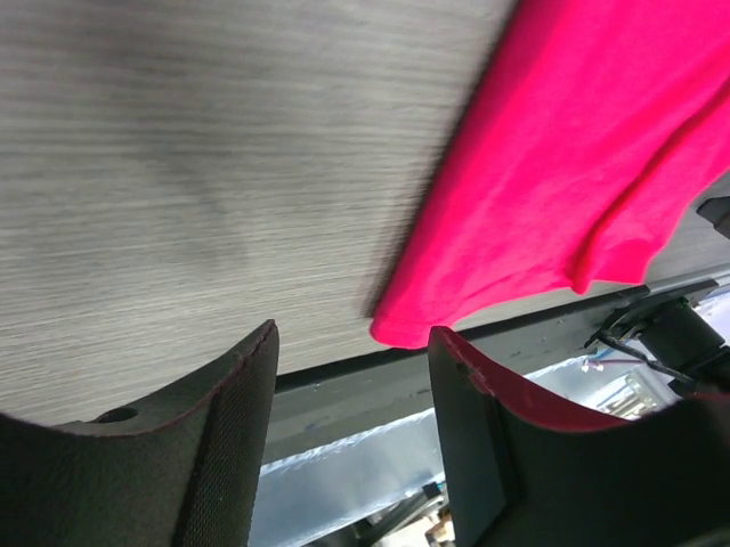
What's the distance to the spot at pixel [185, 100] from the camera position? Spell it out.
eleven centimetres

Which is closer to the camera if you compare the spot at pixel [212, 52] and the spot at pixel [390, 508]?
the spot at pixel [212, 52]

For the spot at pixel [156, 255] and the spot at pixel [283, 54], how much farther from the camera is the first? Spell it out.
three centimetres

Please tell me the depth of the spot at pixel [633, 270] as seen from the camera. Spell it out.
twenty-nine centimetres

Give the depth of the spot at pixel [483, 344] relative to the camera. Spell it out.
thirty-four centimetres

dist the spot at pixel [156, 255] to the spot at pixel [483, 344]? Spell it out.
twenty-six centimetres

